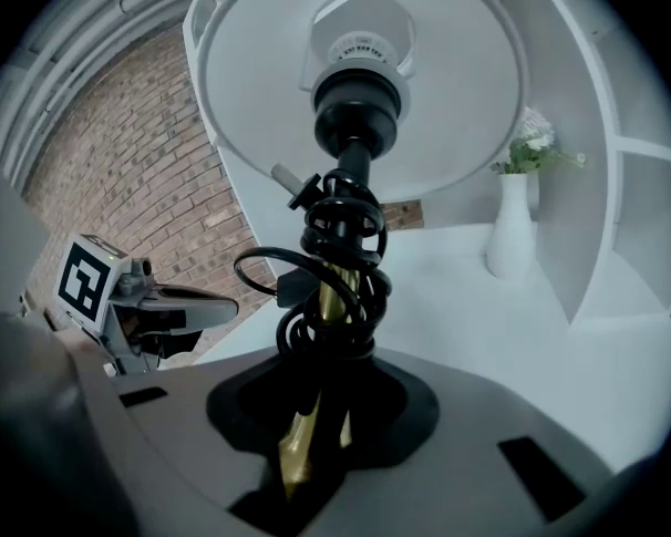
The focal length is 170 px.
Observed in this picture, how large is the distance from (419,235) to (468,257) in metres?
0.141

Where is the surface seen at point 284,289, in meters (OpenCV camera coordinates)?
(-0.040, 0.017, 0.127)

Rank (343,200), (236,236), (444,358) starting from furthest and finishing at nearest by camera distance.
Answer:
(236,236) → (444,358) → (343,200)

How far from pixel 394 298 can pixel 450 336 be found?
0.138m

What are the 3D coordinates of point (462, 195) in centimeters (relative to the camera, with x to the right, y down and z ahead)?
(56.2, -31.7, 60.6)

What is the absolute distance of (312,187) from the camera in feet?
0.278

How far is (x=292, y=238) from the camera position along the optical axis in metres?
0.569

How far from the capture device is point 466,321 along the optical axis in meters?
0.230

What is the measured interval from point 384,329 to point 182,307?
0.294 m

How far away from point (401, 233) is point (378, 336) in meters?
0.302

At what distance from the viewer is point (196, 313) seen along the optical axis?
137 millimetres

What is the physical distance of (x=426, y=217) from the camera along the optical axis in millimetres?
875

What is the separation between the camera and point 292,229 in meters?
0.568

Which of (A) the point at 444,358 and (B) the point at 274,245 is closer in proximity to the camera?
(A) the point at 444,358

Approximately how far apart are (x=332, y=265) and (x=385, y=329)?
25.0 cm

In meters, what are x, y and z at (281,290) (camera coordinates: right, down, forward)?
(-0.042, 0.018, 0.128)

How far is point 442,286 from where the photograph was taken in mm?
321

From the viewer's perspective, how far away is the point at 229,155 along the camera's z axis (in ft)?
1.236

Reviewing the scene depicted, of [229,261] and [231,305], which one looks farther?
[229,261]

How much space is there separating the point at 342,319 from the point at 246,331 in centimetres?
43.7

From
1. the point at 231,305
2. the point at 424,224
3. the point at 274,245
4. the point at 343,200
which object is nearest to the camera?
the point at 343,200

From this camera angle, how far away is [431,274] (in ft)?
1.200

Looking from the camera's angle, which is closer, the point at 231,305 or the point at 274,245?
the point at 231,305
